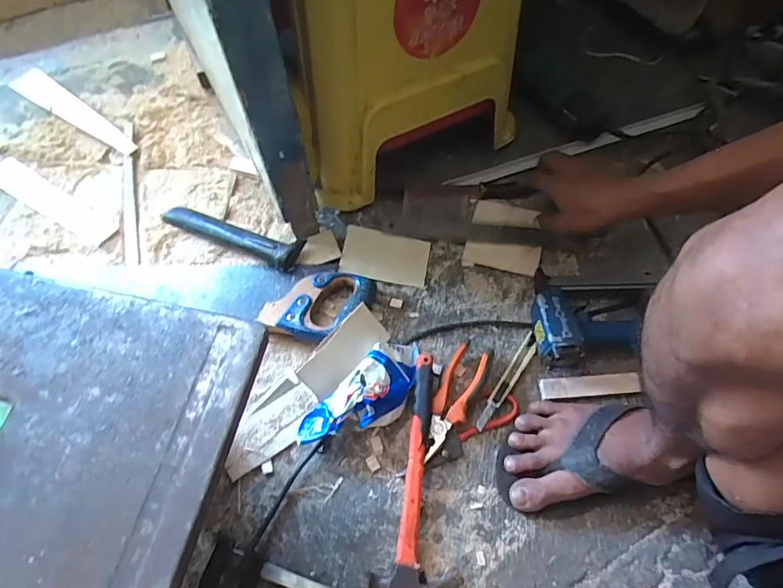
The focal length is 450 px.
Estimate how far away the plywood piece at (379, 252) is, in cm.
66.4
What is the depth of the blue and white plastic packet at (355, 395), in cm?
54.8
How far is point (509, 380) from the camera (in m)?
0.575
